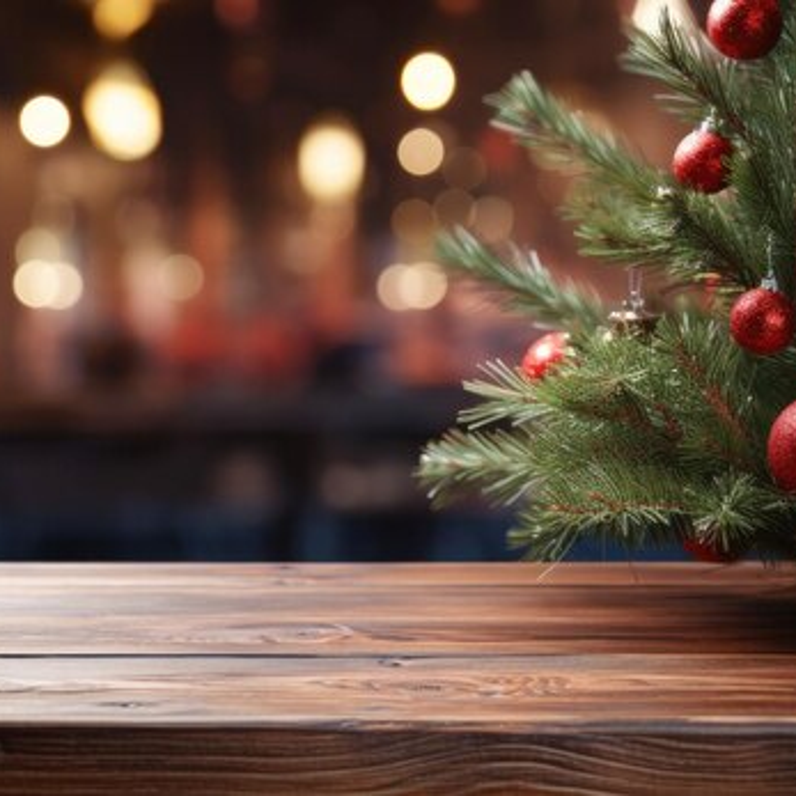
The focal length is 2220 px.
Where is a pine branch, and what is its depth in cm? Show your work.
Pixel: (524, 283)
Opposite edges: (439, 239), (599, 324)
Apparent size = sqrt((599 - 439)**2 + (324 - 239)**2) = 181 px
Actual size ~ 10.3 cm
Depth = focal length * actual size / apparent size = 2220 * 10.3 / 181 = 126.3 cm
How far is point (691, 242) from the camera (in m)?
1.136
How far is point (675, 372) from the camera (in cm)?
114.6
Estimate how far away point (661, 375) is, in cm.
114.4
